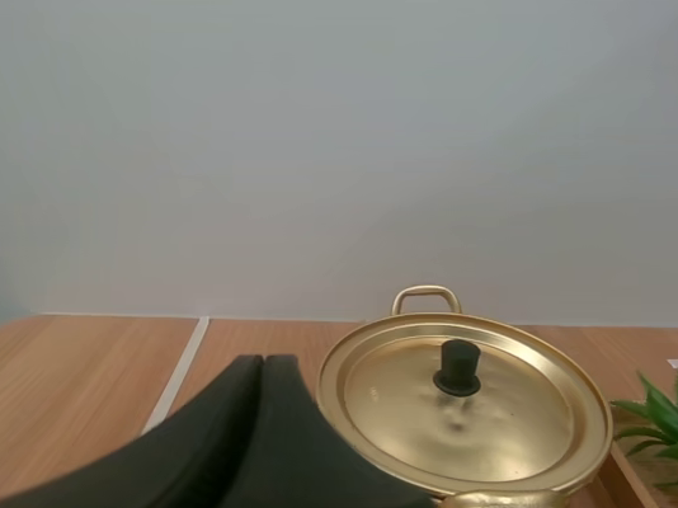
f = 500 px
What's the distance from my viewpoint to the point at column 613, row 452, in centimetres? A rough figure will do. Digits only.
32

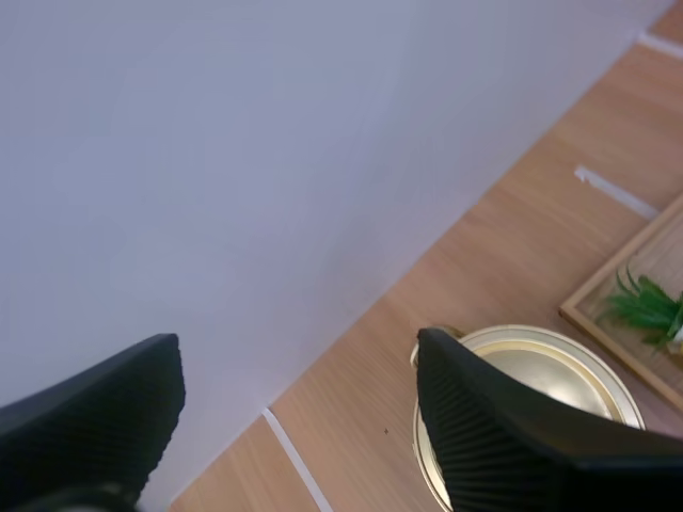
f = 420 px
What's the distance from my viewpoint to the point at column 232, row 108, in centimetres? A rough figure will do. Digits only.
22

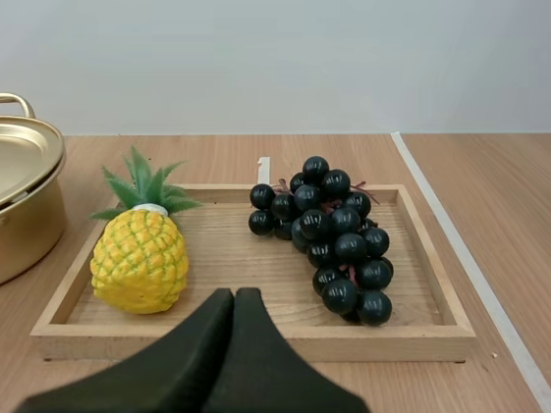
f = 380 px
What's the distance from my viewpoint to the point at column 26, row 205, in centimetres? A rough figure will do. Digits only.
26

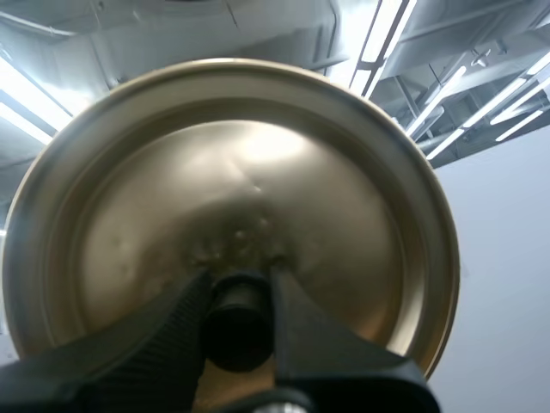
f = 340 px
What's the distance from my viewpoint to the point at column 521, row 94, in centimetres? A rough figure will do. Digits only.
368

